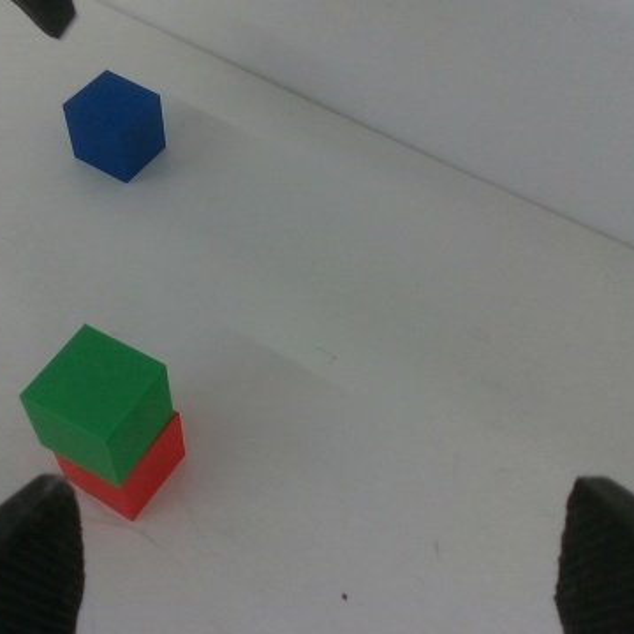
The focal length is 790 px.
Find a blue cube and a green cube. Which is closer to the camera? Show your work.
Blue cube: at (115, 125), depth ~ 56.8 cm
Green cube: at (94, 404), depth ~ 38.4 cm
Depths: 38.4 < 56.8
Closer: green cube
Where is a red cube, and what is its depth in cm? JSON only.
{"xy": [145, 485], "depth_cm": 44.3}
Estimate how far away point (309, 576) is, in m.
0.437
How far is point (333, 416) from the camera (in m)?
0.498
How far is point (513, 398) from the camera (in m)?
0.513
